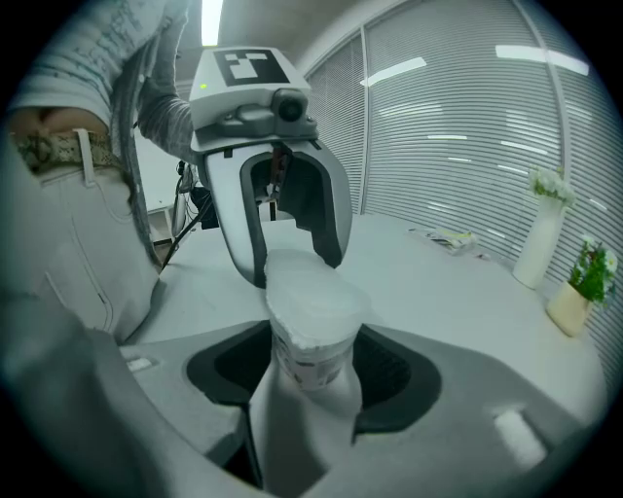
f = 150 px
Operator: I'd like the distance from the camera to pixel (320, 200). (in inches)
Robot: Pixel (320, 200) sits about 4.9in away.
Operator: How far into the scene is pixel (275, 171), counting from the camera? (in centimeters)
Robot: Around 13.6cm.
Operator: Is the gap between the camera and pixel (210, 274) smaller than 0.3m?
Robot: Yes.
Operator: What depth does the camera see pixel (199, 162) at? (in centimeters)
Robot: Its depth is about 10.3cm.
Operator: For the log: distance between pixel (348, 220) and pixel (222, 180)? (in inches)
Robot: I get 4.1in.
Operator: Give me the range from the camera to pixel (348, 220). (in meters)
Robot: 0.118m.
